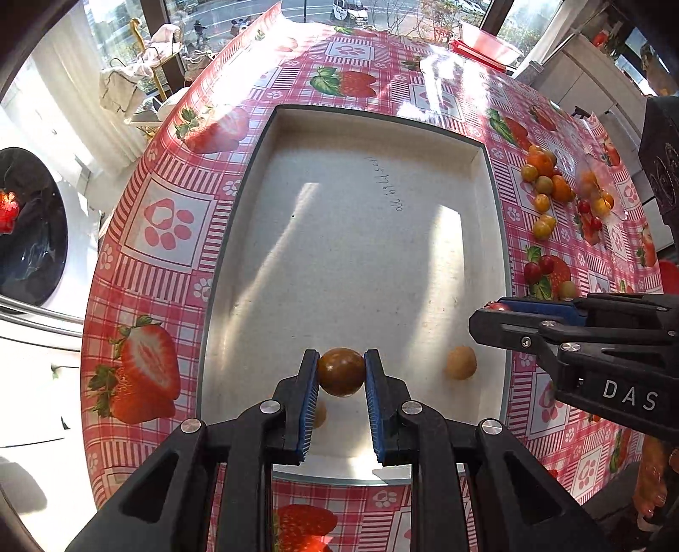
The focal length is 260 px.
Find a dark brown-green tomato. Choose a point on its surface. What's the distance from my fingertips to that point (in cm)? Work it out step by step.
Where the fingertips would meet: pixel (341, 358), depth: about 13.1 cm
Dark brown-green tomato: pixel (342, 372), depth: about 11.0 cm
Ahead = object depth - fingertip depth = 11.0 - 13.1 = -2.1 cm
Right of the fingertips: about 0.0 cm
Down from the fingertips: about 0.1 cm
Straight-line distance = sqrt(ahead^2 + right^2 + down^2) = sqrt((-2.1)^2 + 0.0^2 + 0.1^2) = 2.1 cm
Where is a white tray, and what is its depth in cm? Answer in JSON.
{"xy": [374, 128], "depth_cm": 21.5}
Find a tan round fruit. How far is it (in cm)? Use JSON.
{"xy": [461, 361], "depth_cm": 16.6}
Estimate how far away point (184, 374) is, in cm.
16.7
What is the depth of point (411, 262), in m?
0.202
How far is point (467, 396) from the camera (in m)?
0.181
